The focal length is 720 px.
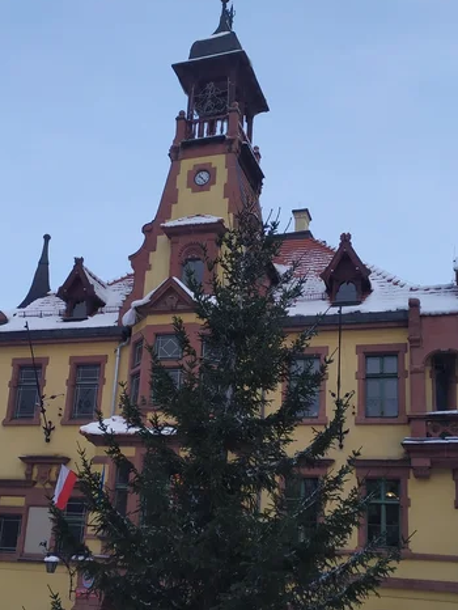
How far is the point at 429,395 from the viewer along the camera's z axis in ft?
68.7

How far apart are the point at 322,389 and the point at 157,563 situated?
38.1 ft

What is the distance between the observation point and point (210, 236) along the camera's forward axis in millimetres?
24105

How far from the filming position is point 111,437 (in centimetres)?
1305

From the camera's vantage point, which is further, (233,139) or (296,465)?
(233,139)

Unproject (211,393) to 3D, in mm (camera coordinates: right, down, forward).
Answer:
(-312, 1568, 12602)

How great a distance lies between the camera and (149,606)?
431 inches

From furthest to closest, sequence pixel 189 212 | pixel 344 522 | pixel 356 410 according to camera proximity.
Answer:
pixel 189 212 > pixel 356 410 > pixel 344 522

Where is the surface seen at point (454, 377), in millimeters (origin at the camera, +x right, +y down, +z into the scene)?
(6687, 2165, 21313)

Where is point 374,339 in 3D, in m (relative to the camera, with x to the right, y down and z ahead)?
(4.44, 1.07, 21.94)

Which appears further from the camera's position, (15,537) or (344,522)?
(15,537)

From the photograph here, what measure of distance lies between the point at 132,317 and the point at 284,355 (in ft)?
38.8

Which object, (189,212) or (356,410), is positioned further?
(189,212)

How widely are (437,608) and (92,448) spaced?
1153cm

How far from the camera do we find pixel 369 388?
21566mm

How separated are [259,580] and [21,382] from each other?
55.7ft

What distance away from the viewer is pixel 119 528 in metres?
11.6

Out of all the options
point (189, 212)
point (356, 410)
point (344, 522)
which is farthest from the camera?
point (189, 212)

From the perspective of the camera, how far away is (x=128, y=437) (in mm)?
21083

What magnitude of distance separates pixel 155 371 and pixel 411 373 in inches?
410

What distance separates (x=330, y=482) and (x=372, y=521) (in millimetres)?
9058

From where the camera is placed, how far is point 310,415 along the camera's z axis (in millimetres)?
21483

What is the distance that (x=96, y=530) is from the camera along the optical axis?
1210 cm
